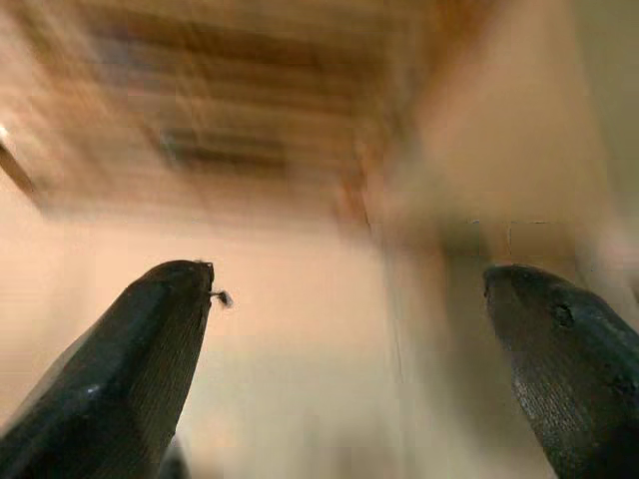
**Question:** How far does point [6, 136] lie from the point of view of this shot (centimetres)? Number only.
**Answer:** 60.0

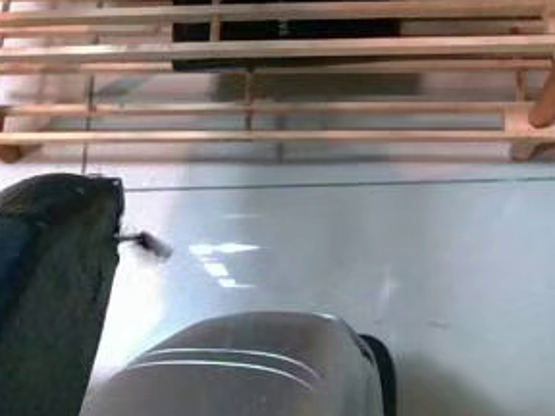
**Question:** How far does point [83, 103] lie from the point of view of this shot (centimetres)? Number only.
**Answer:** 82.3

